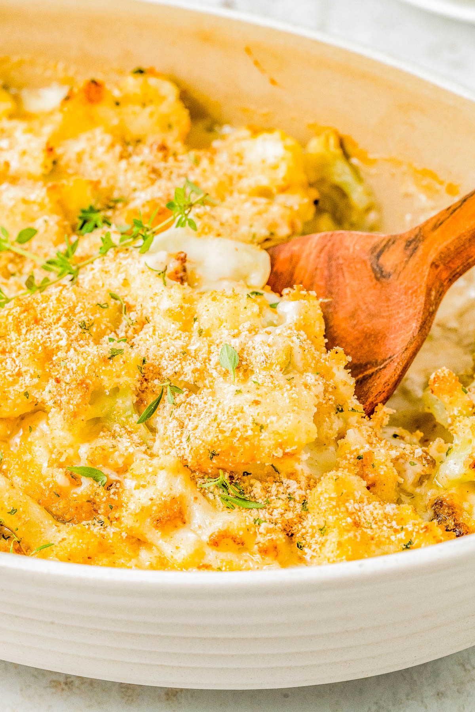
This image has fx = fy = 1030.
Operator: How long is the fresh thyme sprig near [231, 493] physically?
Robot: 0.7 inches
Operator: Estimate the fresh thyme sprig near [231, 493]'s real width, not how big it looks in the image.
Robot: 0.3 inches
